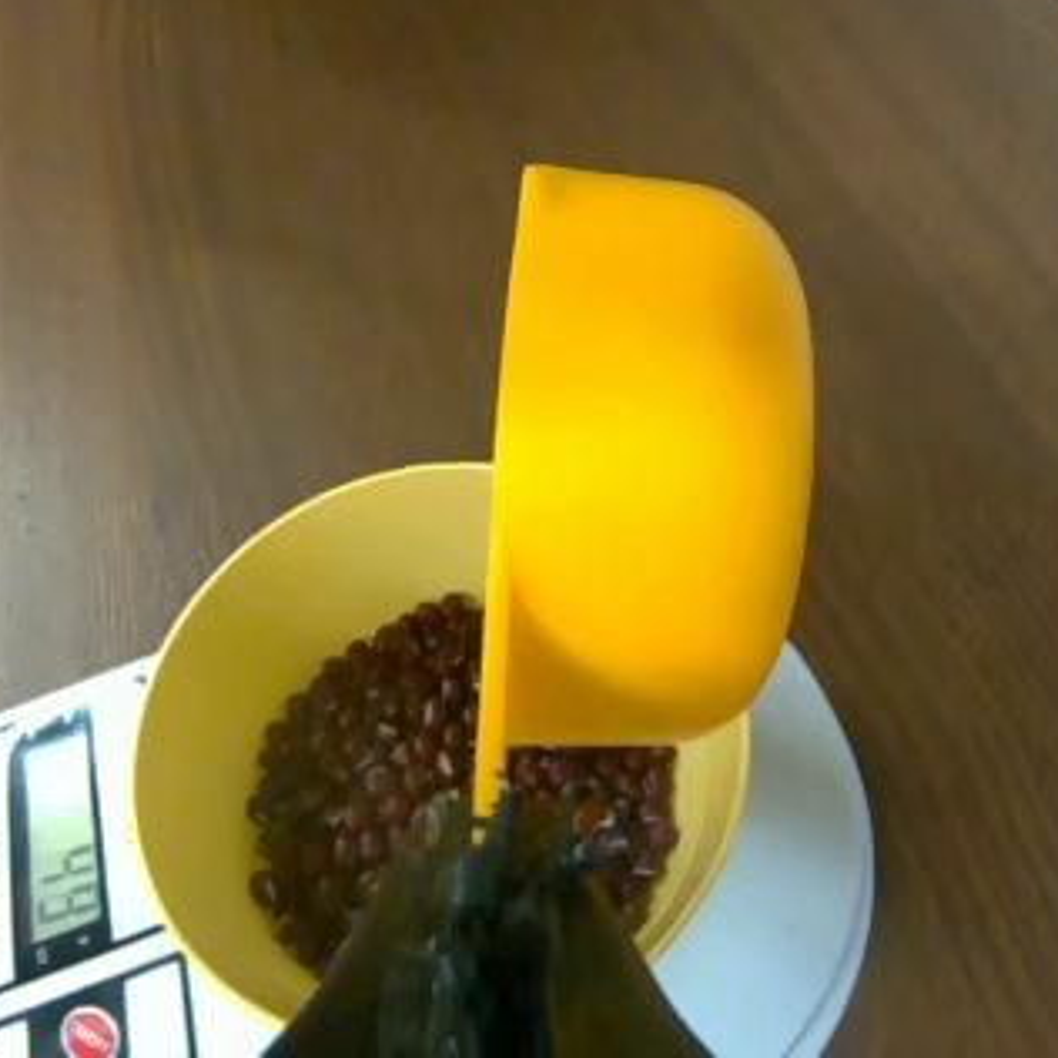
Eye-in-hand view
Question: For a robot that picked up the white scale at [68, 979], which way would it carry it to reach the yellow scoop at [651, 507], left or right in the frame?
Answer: Right

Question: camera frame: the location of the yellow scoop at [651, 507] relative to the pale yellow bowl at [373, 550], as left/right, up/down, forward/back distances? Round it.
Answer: Right by 4 cm, then up by 2 cm, then back by 16 cm

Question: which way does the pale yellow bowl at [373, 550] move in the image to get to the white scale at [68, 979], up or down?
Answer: Down

